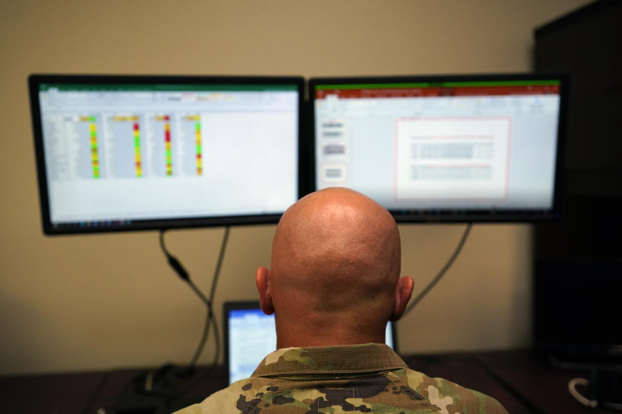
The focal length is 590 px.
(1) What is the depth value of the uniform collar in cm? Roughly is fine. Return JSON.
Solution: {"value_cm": 75}
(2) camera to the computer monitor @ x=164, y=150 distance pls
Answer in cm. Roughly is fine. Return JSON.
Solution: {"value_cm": 109}
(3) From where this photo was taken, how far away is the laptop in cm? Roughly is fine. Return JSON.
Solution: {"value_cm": 119}
